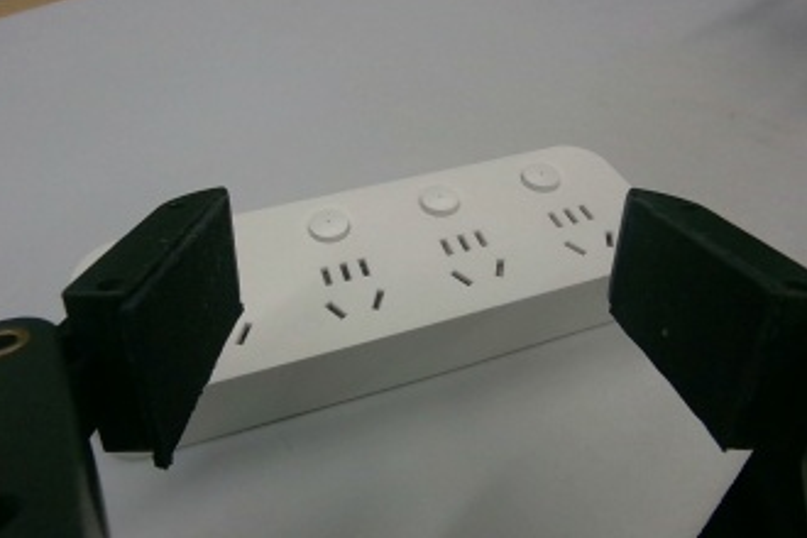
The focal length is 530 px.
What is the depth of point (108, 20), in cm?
39.3
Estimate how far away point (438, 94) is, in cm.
30.9
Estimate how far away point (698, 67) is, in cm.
32.8
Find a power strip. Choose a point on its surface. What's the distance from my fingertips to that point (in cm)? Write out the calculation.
Where the fingertips would meet: at (437, 275), depth ≈ 11.2 cm
Power strip: at (421, 275), depth ≈ 17.4 cm
Ahead = object depth - fingertip depth = 17.4 - 11.2 = 6.2 cm
Right of the fingertips ≈ 0.1 cm
Down from the fingertips ≈ 0.4 cm
Straight-line distance = √(ahead² + right² + down²) = √(6.2² + 0.1² + 0.4²) = 6.2 cm
